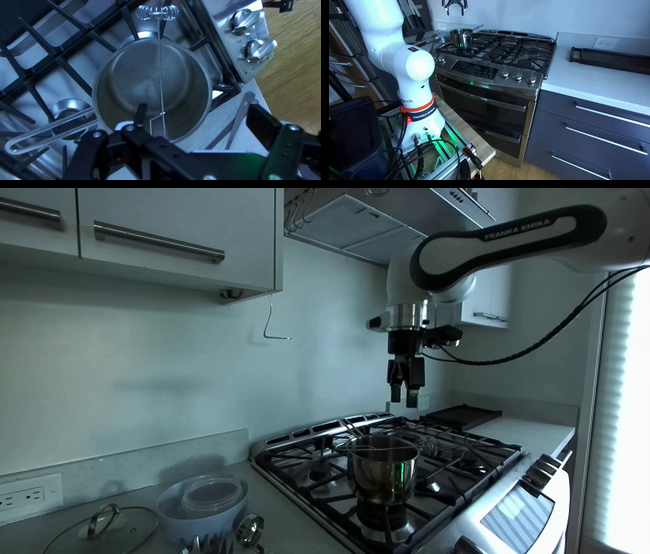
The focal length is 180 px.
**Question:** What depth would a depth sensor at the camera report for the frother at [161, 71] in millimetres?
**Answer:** 356 mm

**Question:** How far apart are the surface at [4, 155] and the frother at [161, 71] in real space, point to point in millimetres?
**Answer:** 389 mm

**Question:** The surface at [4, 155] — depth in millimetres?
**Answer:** 403 mm

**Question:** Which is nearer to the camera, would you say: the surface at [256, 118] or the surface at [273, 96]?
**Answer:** the surface at [256, 118]

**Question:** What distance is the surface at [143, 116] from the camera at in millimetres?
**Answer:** 133 mm

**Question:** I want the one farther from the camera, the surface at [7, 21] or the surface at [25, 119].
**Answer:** the surface at [25, 119]

